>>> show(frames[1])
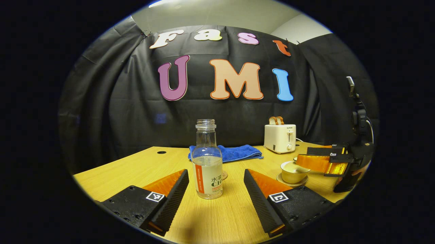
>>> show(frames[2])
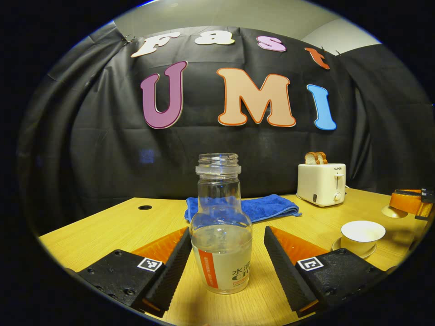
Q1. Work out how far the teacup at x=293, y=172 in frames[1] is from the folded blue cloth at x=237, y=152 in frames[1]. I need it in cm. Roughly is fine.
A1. Approx. 30 cm.

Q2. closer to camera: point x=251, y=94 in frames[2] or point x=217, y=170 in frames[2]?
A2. Point x=217, y=170 in frames[2].

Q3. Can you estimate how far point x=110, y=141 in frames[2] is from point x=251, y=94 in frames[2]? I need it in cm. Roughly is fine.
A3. Approx. 68 cm.

